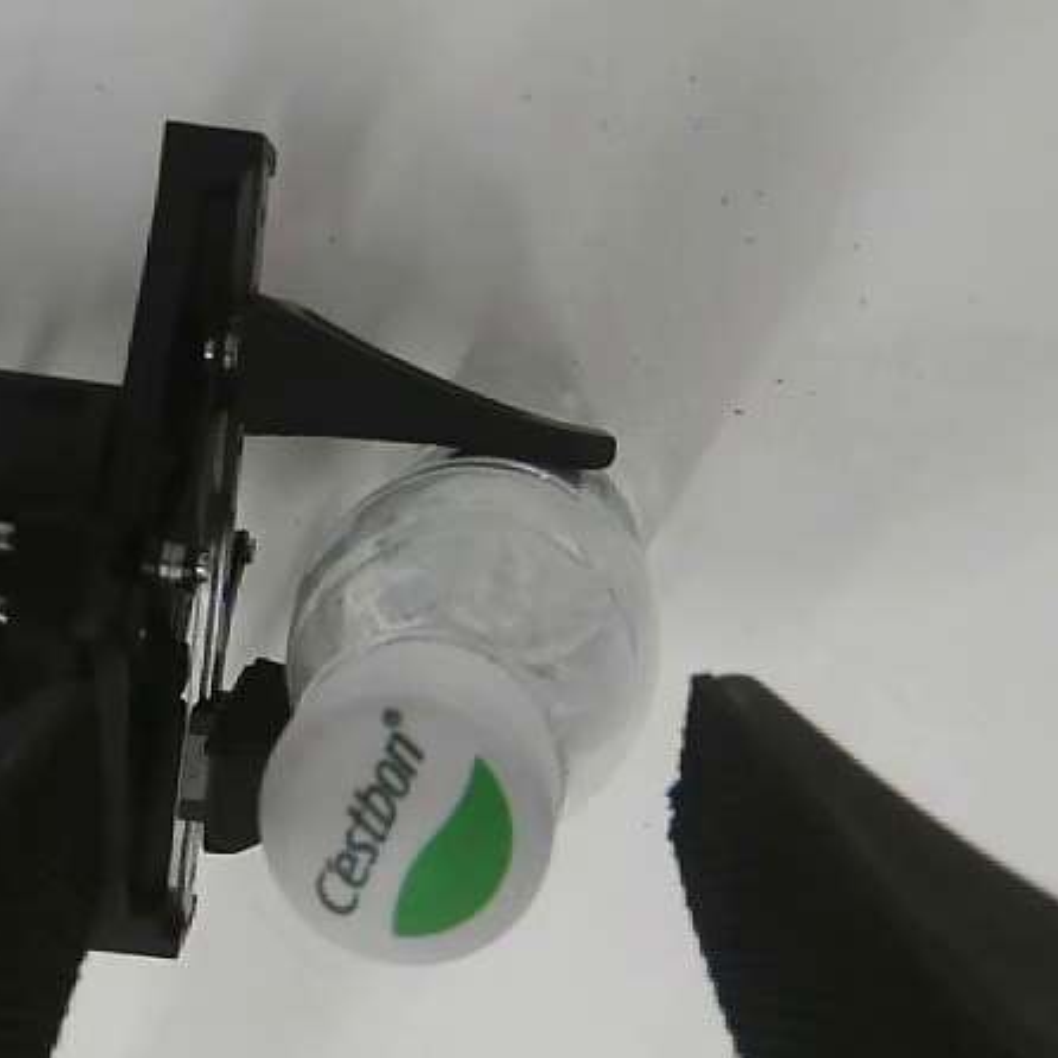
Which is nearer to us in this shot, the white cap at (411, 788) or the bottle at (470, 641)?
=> The white cap
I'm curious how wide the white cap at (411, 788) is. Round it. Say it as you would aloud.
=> Three centimetres
